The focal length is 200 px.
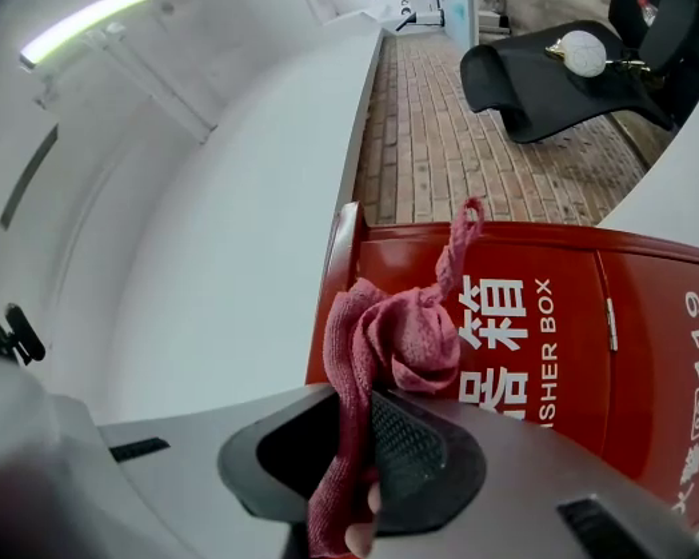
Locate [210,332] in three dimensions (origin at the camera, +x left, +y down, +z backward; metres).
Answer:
(0.407, 0.154, -0.514)

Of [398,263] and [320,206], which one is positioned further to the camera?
[320,206]

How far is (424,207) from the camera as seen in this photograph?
57.1 centimetres

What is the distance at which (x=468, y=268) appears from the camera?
0.398 ft

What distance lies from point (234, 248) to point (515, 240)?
679 millimetres

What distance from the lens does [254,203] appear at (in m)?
0.631

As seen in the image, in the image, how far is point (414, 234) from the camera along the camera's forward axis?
144mm

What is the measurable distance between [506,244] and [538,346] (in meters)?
0.071

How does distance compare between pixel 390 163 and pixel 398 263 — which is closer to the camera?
pixel 398 263

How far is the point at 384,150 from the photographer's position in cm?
70.5

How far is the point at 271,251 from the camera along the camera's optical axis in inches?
20.68

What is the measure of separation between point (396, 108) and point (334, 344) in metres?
1.114

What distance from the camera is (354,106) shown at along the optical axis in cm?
66.2

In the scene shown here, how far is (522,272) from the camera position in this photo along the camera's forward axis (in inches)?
4.26

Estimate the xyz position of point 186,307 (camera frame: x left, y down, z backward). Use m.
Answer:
(0.571, 0.096, -0.594)

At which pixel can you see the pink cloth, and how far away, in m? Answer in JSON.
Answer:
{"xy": [395, 335], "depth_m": 0.102}

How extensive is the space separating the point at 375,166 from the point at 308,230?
402 millimetres

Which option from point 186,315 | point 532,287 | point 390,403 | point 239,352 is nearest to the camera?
point 390,403
